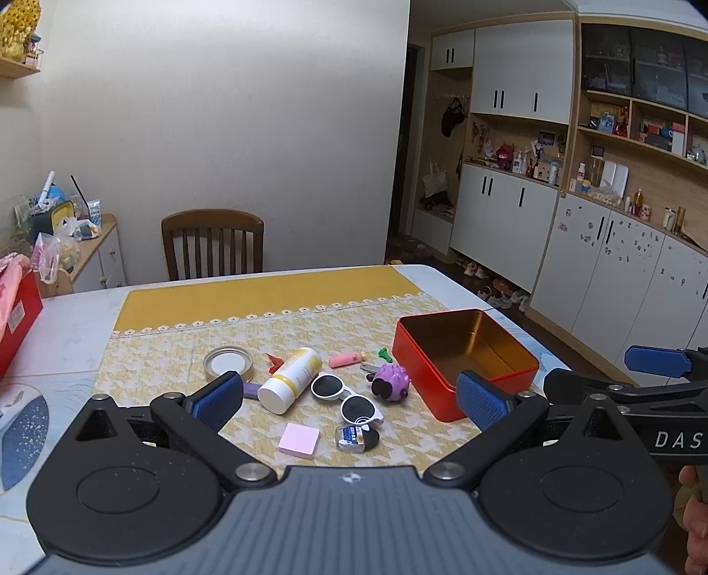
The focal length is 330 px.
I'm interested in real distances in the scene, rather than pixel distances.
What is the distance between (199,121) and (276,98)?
32.9 cm

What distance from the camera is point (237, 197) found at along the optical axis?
4.237ft

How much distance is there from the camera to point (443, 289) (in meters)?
0.809

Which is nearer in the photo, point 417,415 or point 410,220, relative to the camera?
point 417,415

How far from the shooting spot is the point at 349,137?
4.503 ft

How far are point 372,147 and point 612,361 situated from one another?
6.274 ft

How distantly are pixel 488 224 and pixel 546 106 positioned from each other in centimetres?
108.6

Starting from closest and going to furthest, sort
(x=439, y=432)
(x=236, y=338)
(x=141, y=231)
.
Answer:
1. (x=439, y=432)
2. (x=236, y=338)
3. (x=141, y=231)

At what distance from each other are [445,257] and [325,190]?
1908 millimetres

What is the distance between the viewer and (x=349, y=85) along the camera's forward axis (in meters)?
1.254

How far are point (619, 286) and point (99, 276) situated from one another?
2530 mm

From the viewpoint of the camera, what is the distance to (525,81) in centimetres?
180.9

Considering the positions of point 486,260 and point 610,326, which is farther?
point 486,260

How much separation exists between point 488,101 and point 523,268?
138.3cm

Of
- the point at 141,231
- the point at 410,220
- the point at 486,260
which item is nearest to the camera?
the point at 141,231

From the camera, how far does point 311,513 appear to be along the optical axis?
0.048 m

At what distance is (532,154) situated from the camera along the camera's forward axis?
2.270 meters

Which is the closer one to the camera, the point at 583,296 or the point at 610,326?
the point at 610,326

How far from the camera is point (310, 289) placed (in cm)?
74.1

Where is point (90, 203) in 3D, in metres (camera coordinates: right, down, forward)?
(-0.944, -0.331, 0.896)

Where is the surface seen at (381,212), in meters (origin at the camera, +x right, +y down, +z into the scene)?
(0.155, -0.410, 1.617)

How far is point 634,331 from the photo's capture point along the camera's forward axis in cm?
142.9

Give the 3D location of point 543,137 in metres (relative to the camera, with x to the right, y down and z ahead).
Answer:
(1.568, -1.279, 2.137)
